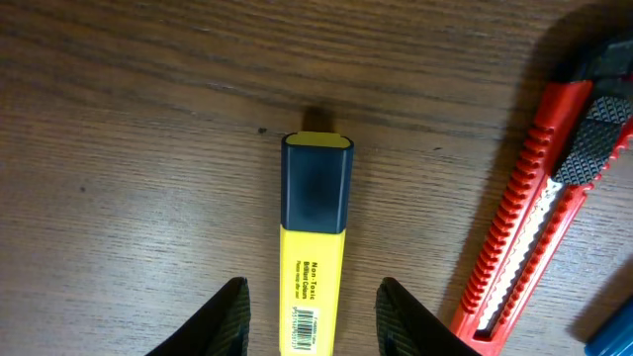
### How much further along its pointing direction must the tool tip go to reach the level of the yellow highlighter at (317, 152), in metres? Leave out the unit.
0.026

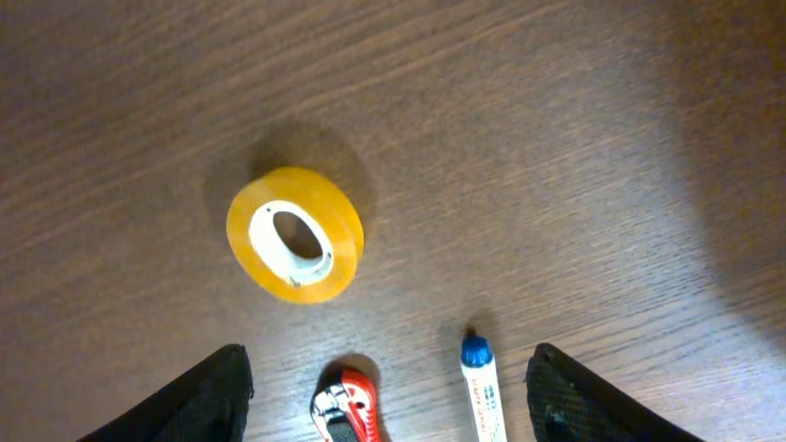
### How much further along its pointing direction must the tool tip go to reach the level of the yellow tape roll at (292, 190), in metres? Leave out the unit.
0.075

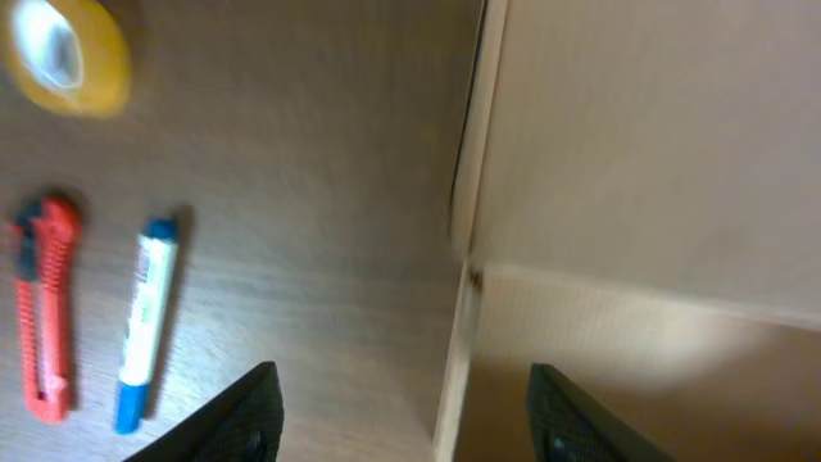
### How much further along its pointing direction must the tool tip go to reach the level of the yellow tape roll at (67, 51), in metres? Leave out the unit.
0.145

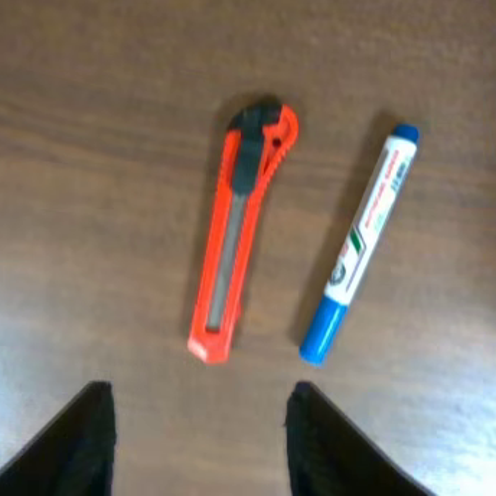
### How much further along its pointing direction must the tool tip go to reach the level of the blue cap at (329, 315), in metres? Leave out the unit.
0.142

